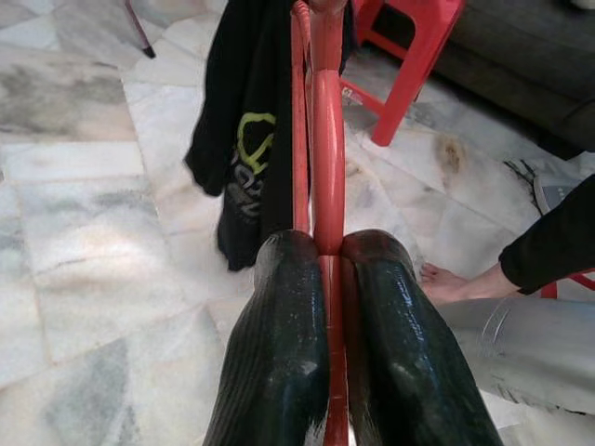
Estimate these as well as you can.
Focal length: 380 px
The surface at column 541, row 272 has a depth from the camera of 0.772 metres.
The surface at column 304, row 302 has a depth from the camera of 0.066 metres.
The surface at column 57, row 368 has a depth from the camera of 0.719 metres.
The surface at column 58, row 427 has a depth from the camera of 0.677 metres.
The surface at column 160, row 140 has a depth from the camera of 1.010 metres.
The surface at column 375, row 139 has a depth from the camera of 1.178 metres.
